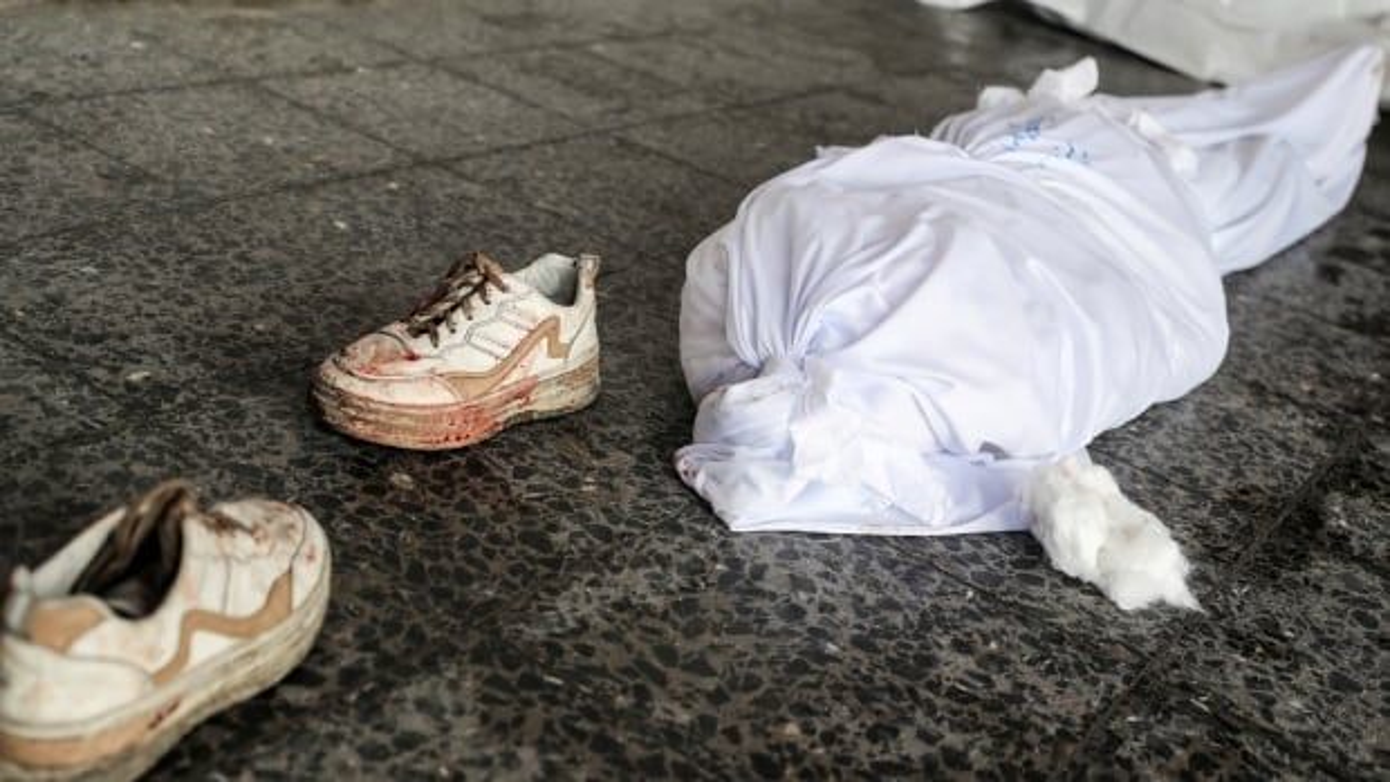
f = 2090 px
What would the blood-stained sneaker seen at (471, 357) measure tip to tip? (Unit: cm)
24
